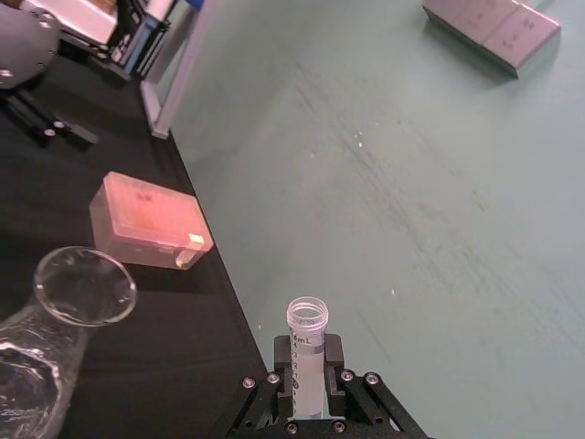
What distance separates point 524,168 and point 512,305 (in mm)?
230

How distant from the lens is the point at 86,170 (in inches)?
17.51

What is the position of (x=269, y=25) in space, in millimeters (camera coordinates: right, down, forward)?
(-67, -595, 1090)

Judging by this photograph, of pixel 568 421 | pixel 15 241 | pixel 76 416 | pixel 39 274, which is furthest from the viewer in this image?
pixel 568 421

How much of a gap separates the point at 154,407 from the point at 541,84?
0.742 m

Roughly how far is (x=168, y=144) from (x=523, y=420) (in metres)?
0.720

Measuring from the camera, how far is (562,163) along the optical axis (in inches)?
22.57

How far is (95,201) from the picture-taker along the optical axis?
39.7 centimetres

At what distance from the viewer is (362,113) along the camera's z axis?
829 millimetres

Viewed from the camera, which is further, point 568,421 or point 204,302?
point 568,421

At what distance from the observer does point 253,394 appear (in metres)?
0.129

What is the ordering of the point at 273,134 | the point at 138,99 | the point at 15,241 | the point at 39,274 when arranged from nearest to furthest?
1. the point at 39,274
2. the point at 15,241
3. the point at 138,99
4. the point at 273,134

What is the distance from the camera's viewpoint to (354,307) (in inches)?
29.84

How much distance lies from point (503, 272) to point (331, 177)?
0.409 meters

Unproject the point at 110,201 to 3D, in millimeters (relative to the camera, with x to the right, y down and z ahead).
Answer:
(-188, -19, 371)

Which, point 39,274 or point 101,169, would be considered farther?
point 101,169

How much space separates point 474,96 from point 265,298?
647 mm

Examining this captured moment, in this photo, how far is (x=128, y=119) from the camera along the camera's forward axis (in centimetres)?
58.8

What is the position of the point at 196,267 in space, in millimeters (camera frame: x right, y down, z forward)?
(-123, 61, 465)

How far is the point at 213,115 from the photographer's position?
3.911ft

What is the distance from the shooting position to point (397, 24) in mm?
813

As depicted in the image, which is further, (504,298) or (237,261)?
(237,261)

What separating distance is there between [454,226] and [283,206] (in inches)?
16.57
